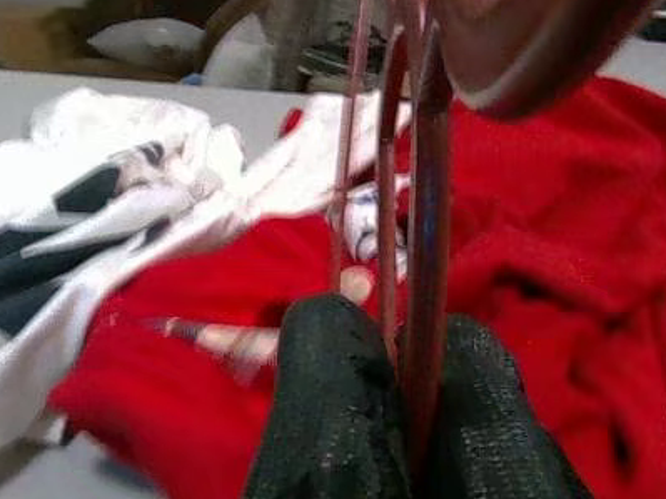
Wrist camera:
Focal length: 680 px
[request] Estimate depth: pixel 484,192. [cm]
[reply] around 31.0 centimeters
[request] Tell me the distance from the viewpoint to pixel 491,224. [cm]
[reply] around 28.2 centimeters
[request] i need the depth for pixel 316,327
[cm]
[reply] around 7.8 centimeters
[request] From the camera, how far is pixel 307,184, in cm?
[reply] around 35.5 centimeters
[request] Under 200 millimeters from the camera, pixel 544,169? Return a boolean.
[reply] false
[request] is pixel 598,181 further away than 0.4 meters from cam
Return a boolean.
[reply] false
